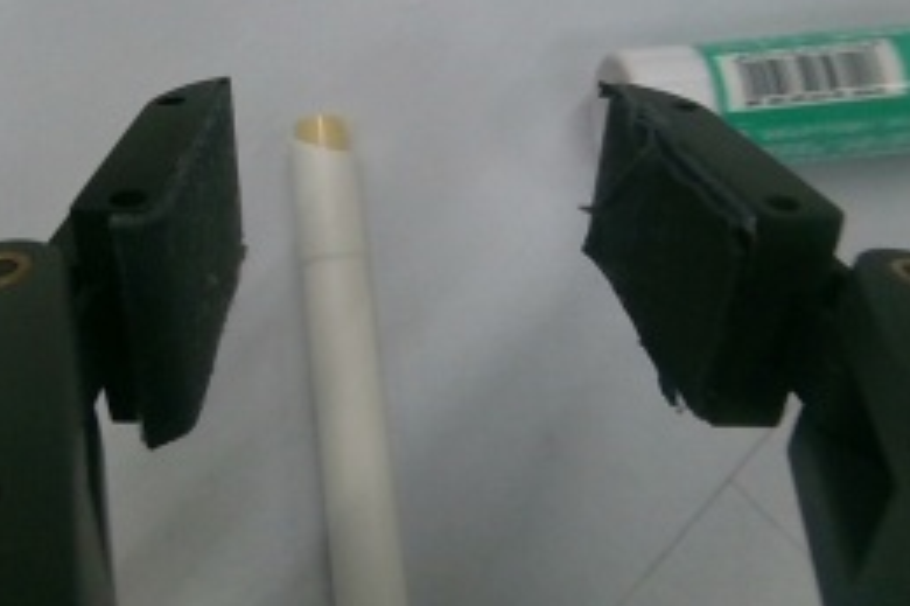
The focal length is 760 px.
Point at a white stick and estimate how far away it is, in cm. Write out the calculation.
Location: (351, 373)
Opposite edges: (313, 378), (379, 371)
Span in pixels = sqrt((379 - 313)^2 + (378 - 371)^2) = 66 px
Physical span ≈ 1.2 cm
Depth = focal length * physical span / span in pixels = 760 * 1.2 / 66 = 13.8 cm
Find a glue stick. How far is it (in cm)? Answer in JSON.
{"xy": [848, 89], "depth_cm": 13.4}
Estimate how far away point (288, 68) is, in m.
0.16
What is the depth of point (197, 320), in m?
0.09
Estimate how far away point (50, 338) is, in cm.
6.8
